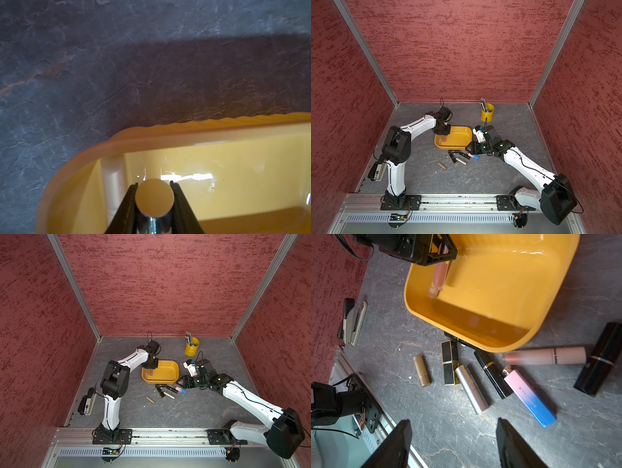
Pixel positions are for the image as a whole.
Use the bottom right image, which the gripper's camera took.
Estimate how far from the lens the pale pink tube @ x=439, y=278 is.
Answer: approx. 26.6 centimeters
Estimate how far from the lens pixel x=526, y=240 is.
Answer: approx. 21.1 centimeters
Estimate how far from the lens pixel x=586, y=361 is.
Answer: approx. 18.4 centimeters
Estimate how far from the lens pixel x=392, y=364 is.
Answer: approx. 36.9 centimeters
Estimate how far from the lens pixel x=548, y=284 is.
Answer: approx. 20.9 centimeters
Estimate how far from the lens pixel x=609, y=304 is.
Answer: approx. 18.4 centimeters
